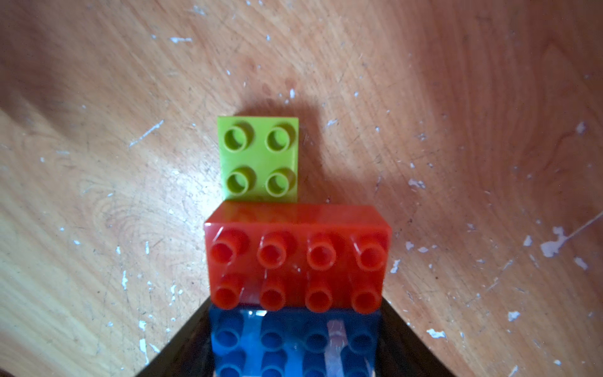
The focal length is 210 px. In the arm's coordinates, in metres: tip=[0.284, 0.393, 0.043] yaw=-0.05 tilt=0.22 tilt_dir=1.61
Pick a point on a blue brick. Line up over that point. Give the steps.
Blue brick: pixel (292, 342)
Going straight down, the gripper lands at: (296, 304)
Error right in the image ≈ -0.001 m
Error up in the image ≈ 0.002 m
Image right, in the arm's axes = (cos(yaw), sin(yaw)) = (cos(-0.05), sin(-0.05)) = (0.999, -0.050)
Image up, in the arm's axes = (-sin(yaw), cos(yaw)) = (0.050, 0.999)
Move = error right × image right + error up × image up = -0.001 × (0.999, -0.050) + 0.002 × (0.050, 0.999) = (-0.001, 0.002) m
Goal = tip + move = (0.284, 0.393) + (-0.001, 0.002) = (0.283, 0.395) m
Length of the move = √((-0.001)² + 0.002²) = 0.002 m
Lined up already (within 0.02 m)? 0.002 < 0.02, so yes
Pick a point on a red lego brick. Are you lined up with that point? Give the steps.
Red lego brick: pixel (287, 270)
Going straight down, the gripper lands at: (296, 304)
Error right in the image ≈ -0.002 m
Error up in the image ≈ 0.028 m
Image right, in the arm's axes = (cos(yaw), sin(yaw)) = (cos(-0.05), sin(-0.05)) = (0.999, -0.050)
Image up, in the arm's axes = (-sin(yaw), cos(yaw)) = (0.050, 0.999)
Move = error right × image right + error up × image up = -0.002 × (0.999, -0.050) + 0.028 × (0.050, 0.999) = (-0.001, 0.028) m
Goal = tip + move = (0.284, 0.393) + (-0.001, 0.028) = (0.283, 0.421) m
Length of the move = √((-0.001)² + 0.028²) = 0.028 m
Lined up (within 0.02 m)? 0.028 ≥ 0.02, so no
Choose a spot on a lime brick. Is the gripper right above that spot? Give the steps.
Lime brick: pixel (258, 140)
Going straight down, the gripper lands at: (296, 304)
Error right in the image ≈ -0.014 m
Error up in the image ≈ 0.067 m
Image right, in the arm's axes = (cos(yaw), sin(yaw)) = (cos(-0.05), sin(-0.05)) = (0.999, -0.050)
Image up, in the arm's axes = (-sin(yaw), cos(yaw)) = (0.050, 0.999)
Move = error right × image right + error up × image up = -0.014 × (0.999, -0.050) + 0.067 × (0.050, 0.999) = (-0.011, 0.068) m
Goal = tip + move = (0.284, 0.393) + (-0.011, 0.068) = (0.273, 0.461) m
Length of the move = √((-0.011)² + 0.068²) = 0.069 m
Lined up (within 0.02 m)? 0.069 ≥ 0.02, so no
